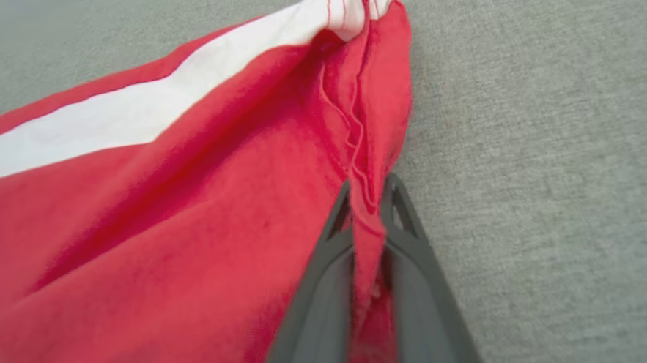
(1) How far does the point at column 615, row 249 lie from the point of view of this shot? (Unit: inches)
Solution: About 3.6 inches.
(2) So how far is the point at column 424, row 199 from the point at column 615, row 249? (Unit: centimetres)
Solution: Just about 5.4 centimetres.
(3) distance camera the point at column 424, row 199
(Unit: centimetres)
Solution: The point at column 424, row 199 sits about 11.6 centimetres away.
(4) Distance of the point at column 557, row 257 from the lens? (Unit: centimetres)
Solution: 9.6 centimetres.
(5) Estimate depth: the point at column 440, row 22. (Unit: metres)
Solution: That's 0.149 metres.
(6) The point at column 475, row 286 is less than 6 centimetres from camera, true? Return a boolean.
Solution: False
